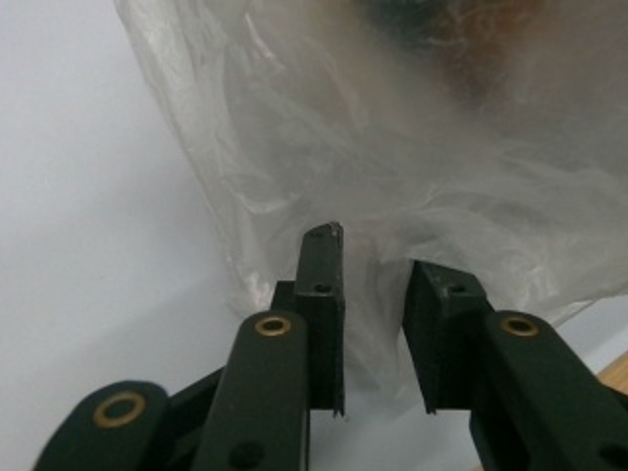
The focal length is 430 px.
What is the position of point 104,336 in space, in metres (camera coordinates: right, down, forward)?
(-0.056, 0.027, 0.117)

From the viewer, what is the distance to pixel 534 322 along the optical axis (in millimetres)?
70

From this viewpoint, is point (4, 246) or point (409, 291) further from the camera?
point (4, 246)

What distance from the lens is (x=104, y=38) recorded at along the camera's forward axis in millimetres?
173

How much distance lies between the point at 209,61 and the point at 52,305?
8.8 cm

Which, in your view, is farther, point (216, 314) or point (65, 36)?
point (65, 36)

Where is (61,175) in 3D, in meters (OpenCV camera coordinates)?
(-0.082, -0.019, 0.141)

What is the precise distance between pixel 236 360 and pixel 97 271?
0.265ft

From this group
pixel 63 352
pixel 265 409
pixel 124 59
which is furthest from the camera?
pixel 124 59

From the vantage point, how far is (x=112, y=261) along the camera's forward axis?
127 mm

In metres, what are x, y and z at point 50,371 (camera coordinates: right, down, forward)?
(-0.068, 0.035, 0.112)

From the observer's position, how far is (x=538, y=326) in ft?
0.228

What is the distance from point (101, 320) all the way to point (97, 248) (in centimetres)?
2.3

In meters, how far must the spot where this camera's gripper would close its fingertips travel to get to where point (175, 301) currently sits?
0.055

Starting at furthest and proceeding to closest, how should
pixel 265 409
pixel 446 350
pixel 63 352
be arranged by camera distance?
pixel 63 352
pixel 446 350
pixel 265 409

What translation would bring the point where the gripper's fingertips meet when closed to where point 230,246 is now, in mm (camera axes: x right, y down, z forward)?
(-36, -5, 2)

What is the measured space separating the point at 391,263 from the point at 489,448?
0.137 feet

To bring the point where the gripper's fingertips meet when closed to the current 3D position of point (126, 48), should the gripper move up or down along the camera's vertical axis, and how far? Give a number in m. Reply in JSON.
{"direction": "up", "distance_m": 0.082}

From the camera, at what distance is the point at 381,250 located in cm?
9.7

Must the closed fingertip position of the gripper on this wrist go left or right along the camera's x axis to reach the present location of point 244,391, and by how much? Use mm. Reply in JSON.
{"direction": "left", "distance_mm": 23}

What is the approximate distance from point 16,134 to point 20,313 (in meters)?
0.066

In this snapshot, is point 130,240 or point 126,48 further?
point 126,48

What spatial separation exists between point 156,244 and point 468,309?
9.4cm

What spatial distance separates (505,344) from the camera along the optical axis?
64 millimetres

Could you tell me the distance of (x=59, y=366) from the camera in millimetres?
113

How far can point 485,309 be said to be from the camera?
7.6cm

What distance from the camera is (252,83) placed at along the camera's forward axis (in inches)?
5.44
